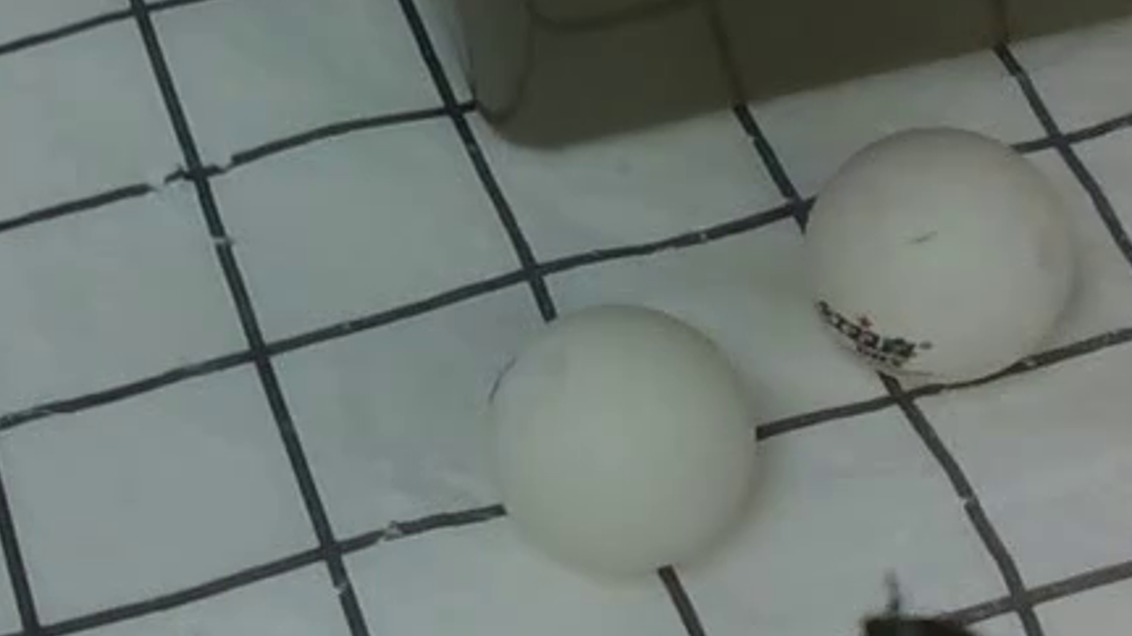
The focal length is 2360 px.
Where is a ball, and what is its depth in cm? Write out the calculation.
Position in the image: (626, 429)
Opposite edges: (622, 308), (622, 576)
Apparent size = 576 - 308 = 268 px
Physical size ≈ 4.0 cm
Distance from the camera = focal length * physical size / apparent size = 2360 * 4.0 / 268 = 35.2 cm
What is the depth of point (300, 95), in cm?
43.0
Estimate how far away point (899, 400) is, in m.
0.38
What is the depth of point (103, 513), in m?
0.38
